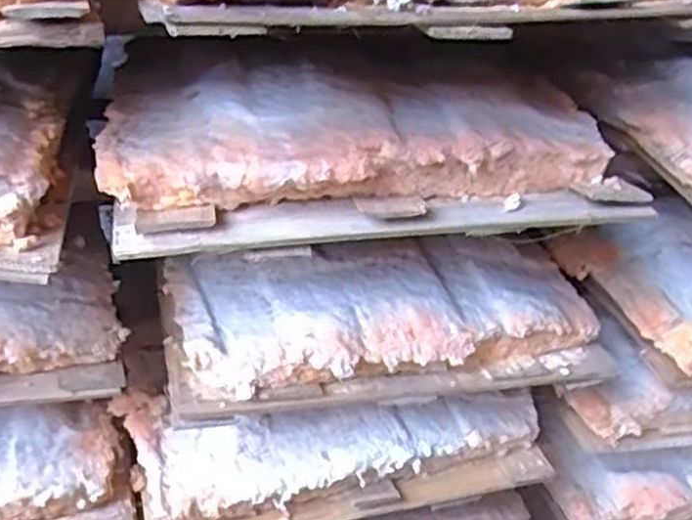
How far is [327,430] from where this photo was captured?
1.292ft

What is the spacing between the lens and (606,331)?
0.47 metres

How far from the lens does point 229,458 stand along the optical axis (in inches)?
14.77

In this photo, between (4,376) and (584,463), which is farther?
(584,463)

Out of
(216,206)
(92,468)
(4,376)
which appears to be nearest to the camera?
(216,206)

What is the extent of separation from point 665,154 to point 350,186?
151 mm

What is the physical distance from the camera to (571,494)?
47.0cm

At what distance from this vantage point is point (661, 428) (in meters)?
0.44

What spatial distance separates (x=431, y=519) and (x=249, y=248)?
0.723 feet

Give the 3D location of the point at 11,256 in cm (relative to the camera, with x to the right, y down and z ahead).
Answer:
(-11.8, -0.1, 26.0)

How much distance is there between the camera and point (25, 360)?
329 mm

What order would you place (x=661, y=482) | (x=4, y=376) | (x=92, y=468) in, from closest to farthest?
(x=4, y=376), (x=92, y=468), (x=661, y=482)

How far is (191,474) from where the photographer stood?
369 millimetres

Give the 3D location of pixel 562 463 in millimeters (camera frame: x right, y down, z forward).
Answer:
(143, 134, 488)

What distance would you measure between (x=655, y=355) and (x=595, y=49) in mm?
171

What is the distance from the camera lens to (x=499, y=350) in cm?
37.5

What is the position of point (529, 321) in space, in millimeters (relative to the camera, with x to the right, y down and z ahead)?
(91, 30, 369)

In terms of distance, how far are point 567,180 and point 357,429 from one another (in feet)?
0.56

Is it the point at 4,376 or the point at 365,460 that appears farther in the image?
the point at 365,460

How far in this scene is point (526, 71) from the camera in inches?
16.39

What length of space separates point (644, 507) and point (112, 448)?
322 mm

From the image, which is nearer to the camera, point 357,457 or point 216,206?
point 216,206

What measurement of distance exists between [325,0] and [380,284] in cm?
16.3
